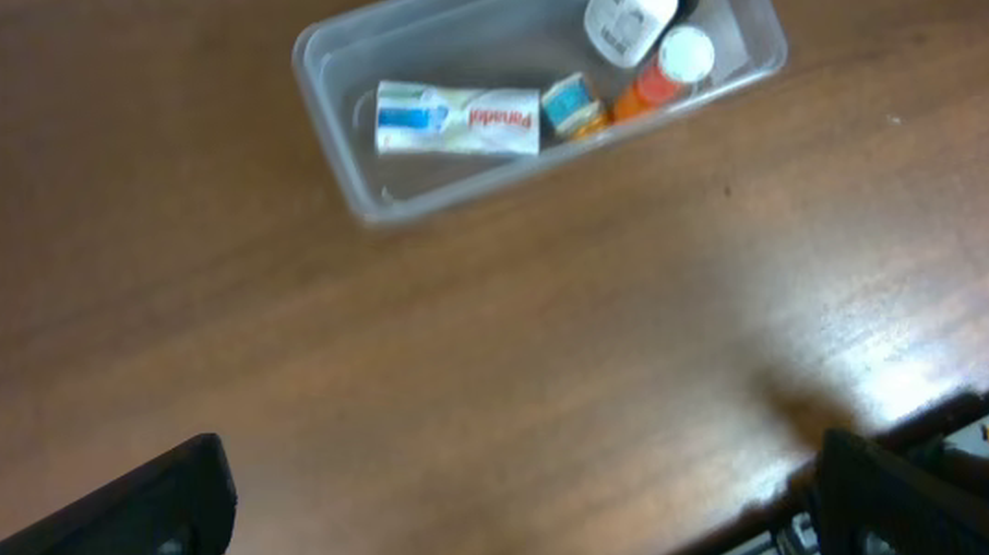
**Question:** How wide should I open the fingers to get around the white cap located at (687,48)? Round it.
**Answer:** about 0.03 m

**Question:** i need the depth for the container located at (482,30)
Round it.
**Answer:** about 0.48 m

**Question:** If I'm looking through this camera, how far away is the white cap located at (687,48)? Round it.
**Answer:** about 0.37 m

